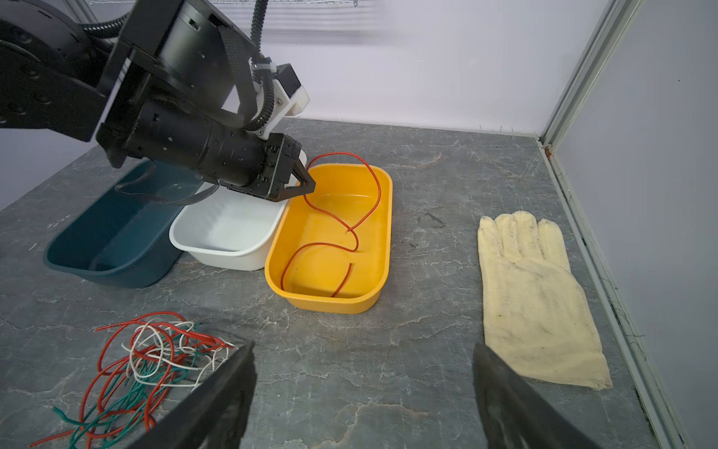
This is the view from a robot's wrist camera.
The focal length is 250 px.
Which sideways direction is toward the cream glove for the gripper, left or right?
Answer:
Right.
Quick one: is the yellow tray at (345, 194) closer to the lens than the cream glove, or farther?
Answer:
Farther.
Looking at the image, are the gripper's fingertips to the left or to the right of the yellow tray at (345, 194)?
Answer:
Right.
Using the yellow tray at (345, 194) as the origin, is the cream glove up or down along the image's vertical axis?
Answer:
Down.
